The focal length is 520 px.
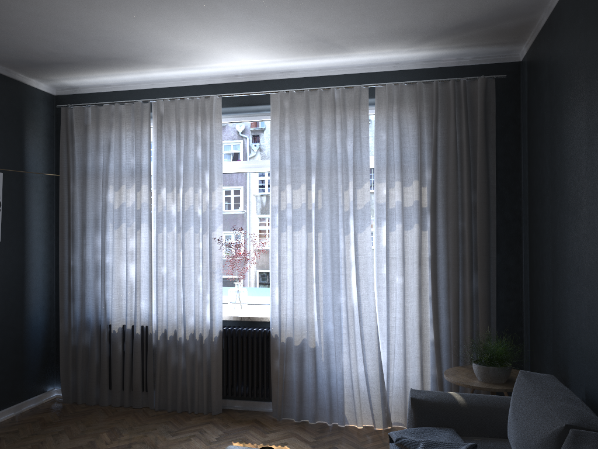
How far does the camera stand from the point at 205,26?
3591 mm

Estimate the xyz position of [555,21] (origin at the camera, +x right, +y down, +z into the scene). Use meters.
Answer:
(1.58, -1.30, 3.19)

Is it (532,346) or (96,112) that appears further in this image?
(96,112)

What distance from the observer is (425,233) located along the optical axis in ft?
13.5

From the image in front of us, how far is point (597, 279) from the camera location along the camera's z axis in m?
2.50

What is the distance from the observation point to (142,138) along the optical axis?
473cm

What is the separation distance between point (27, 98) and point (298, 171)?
2.60 meters

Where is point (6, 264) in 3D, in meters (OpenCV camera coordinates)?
(-2.53, 0.27, 4.48)

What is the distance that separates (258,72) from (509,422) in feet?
11.1

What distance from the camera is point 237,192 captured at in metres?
4.91

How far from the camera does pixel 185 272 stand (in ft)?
14.9

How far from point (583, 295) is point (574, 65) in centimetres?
125

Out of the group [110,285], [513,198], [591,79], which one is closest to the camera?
[591,79]

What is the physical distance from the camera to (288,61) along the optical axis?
430 centimetres

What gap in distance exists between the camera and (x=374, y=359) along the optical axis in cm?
417

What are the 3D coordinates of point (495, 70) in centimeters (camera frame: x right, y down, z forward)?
(160, -132, 422)

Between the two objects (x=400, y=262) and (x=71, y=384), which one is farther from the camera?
(x=71, y=384)

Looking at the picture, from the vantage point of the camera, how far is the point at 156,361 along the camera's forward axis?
15.1ft

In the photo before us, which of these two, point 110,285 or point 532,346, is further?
point 110,285

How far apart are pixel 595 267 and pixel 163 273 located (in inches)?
134

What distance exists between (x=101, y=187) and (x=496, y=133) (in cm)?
352

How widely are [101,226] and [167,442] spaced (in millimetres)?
2037

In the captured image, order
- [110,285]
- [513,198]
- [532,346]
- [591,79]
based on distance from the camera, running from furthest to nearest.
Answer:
[110,285] > [513,198] > [532,346] > [591,79]
